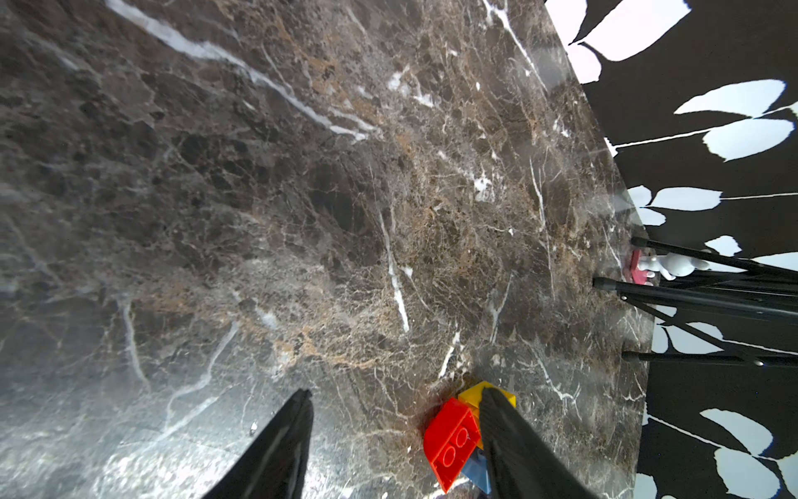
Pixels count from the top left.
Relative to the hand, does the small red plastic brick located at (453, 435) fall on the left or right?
That's right.
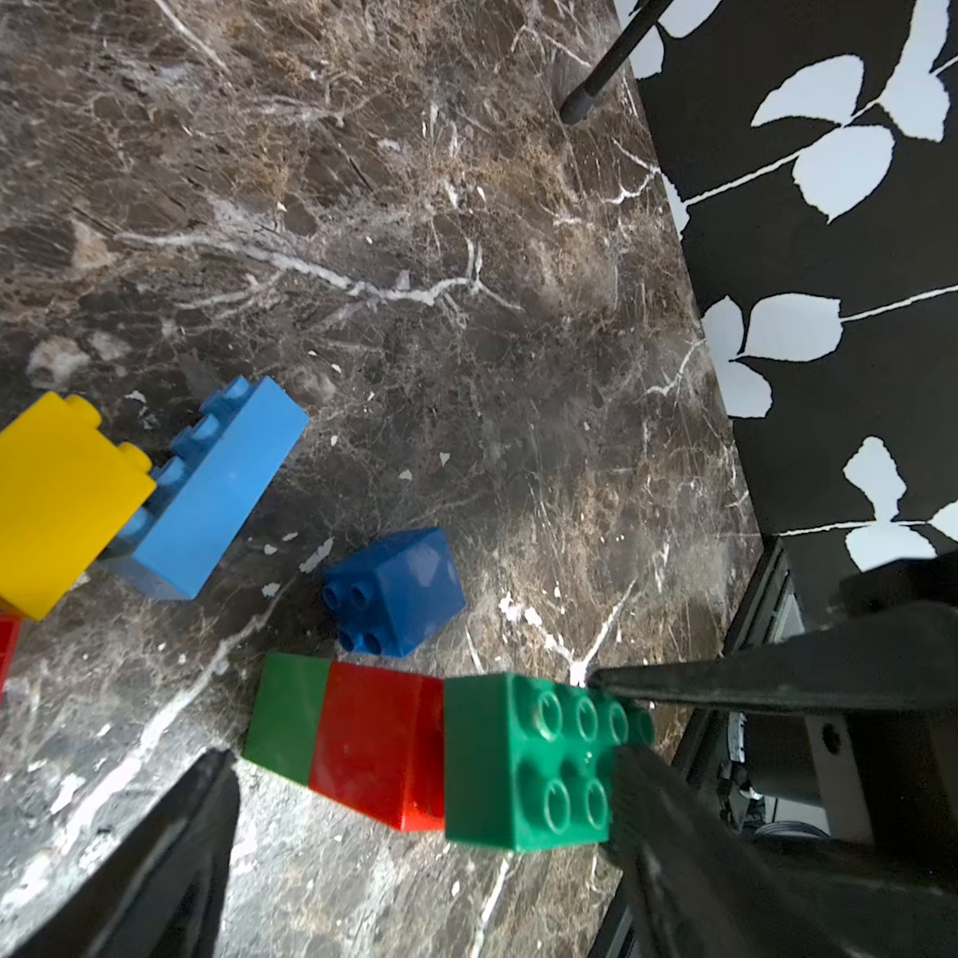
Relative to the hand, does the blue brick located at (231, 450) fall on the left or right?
That's left.
